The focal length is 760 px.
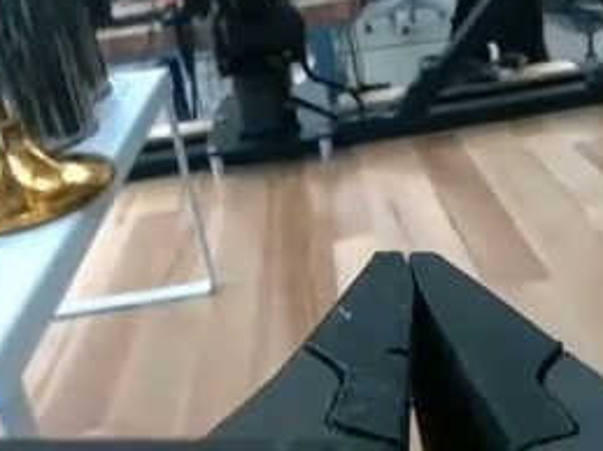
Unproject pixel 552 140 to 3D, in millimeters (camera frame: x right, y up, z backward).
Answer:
(217, 74, -636)

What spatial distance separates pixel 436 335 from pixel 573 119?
25.34 inches

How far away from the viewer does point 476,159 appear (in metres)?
0.631

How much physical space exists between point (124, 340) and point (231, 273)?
0.090m

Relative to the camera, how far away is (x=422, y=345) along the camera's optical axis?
0.289ft

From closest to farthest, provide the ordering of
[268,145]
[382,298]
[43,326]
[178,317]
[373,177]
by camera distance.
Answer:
1. [382,298]
2. [43,326]
3. [178,317]
4. [373,177]
5. [268,145]

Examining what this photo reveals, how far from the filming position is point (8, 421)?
0.642 ft

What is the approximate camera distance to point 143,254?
59.6 cm

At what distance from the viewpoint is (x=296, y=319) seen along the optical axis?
466mm

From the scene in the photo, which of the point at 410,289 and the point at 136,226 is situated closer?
the point at 410,289

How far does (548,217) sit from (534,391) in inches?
18.71

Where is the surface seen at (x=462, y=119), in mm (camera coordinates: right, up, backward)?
(160, 105, -734)

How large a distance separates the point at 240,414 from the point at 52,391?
1.364 feet

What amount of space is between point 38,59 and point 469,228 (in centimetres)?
31.0

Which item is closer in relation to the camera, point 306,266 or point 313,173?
point 306,266

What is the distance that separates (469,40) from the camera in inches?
28.57

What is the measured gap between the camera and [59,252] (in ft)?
0.805

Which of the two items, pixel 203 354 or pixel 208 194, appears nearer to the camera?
pixel 203 354

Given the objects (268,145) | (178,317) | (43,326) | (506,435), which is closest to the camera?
(506,435)

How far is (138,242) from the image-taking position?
24.27 inches

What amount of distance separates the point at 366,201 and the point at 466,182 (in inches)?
3.18

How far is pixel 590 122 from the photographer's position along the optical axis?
0.660 m

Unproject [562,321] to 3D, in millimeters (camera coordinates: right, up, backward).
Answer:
(142, -52, -408)
